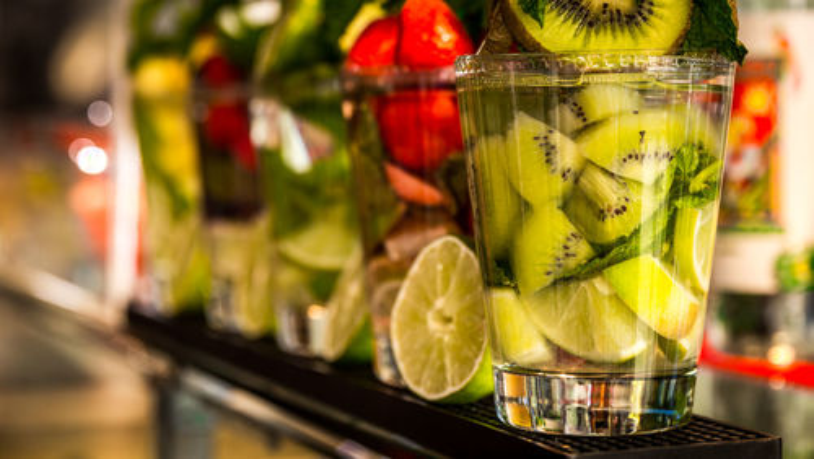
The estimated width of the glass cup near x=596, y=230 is seventy-two millimetres.
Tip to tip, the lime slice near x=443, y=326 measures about fifty-seven millimetres.
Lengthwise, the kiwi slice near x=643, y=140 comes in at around forty millimetres.
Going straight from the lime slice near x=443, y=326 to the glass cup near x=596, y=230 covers one hundred seven millimetres.
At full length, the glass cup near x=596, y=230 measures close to one hundred fourteen millimetres.
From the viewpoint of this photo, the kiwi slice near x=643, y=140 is five hundred nineteen millimetres away.
